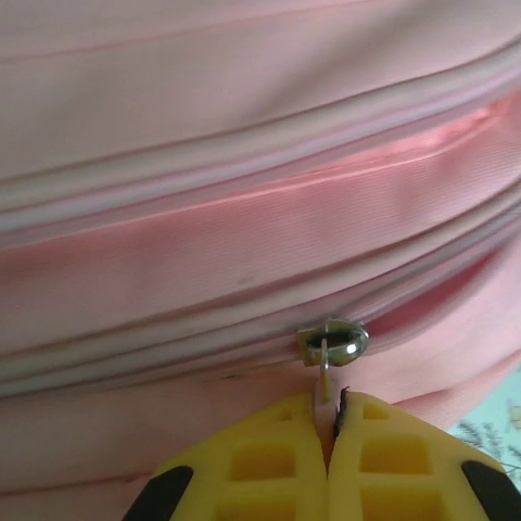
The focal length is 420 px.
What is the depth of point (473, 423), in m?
0.24
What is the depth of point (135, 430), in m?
0.09
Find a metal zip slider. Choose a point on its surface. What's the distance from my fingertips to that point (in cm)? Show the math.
Where the fingertips would meet: at (326, 415), depth: about 9.4 cm
Metal zip slider: at (344, 337), depth: about 8.8 cm
Forward = object depth - fingertip depth = 8.8 - 9.4 = -0.6 cm
Right of the fingertips: about 0.4 cm
Down from the fingertips: about -1.9 cm
Total distance = sqrt(forward^2 + right^2 + down^2) = sqrt((-0.6)^2 + 0.4^2 + (-1.9)^2) = 2.0 cm
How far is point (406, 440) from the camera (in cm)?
7.1
